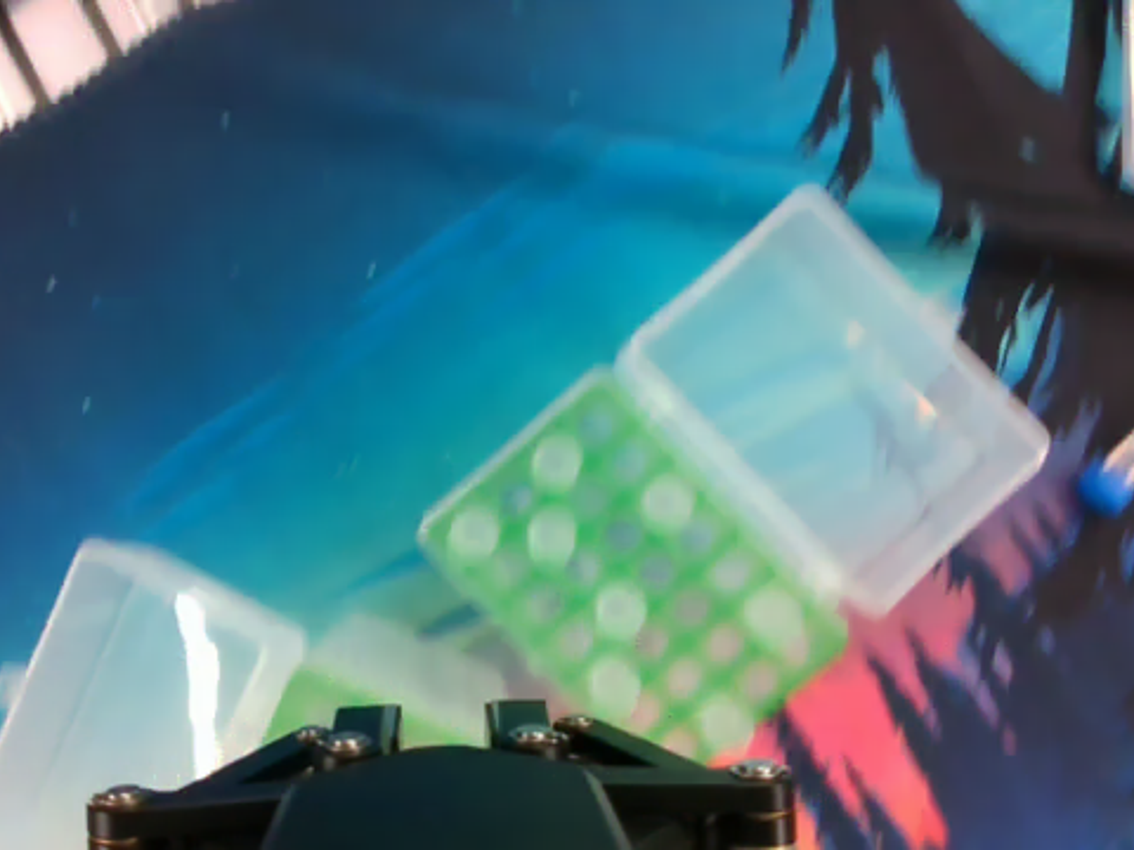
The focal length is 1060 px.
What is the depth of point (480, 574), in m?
0.36
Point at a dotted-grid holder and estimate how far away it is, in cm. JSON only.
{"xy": [648, 605], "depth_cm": 35.2}
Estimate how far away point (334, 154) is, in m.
0.49
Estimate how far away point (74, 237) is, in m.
0.50
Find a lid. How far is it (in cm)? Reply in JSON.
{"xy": [802, 369], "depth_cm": 48.4}
